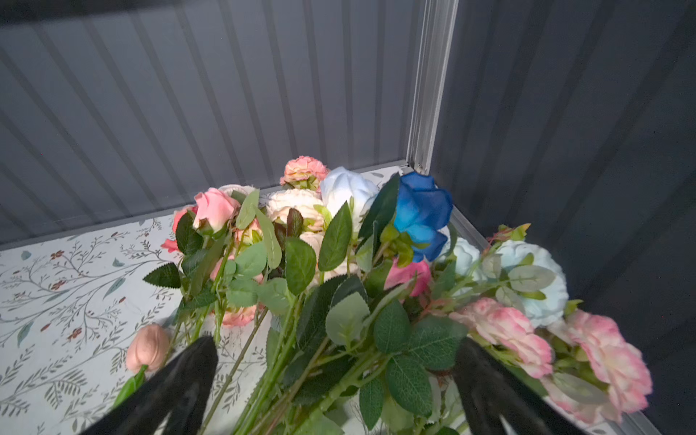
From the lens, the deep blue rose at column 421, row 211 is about 18.7 centimeters away.
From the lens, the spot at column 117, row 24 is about 31.7 centimeters away.
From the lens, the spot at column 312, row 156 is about 49.4 centimeters away.
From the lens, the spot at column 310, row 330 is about 19.8 centimeters away.
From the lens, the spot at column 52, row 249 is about 40.2 centimeters away.
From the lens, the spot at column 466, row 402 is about 8.9 centimeters away.
